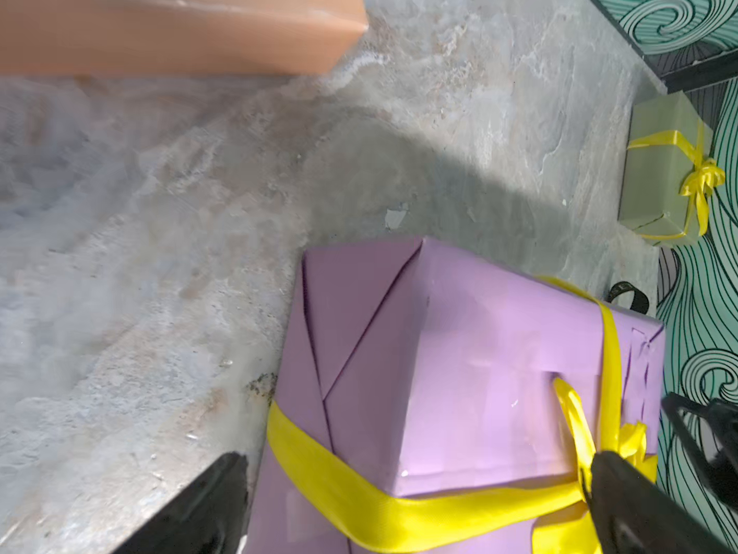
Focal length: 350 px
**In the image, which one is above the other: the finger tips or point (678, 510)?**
the finger tips

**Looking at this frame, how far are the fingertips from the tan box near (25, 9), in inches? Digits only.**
7.1

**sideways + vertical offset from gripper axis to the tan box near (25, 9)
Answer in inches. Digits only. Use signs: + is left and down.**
[4.9, -4.2]

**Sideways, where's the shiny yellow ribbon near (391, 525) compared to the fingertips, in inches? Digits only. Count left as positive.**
0.3

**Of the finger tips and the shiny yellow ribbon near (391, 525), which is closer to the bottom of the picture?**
the shiny yellow ribbon near (391, 525)

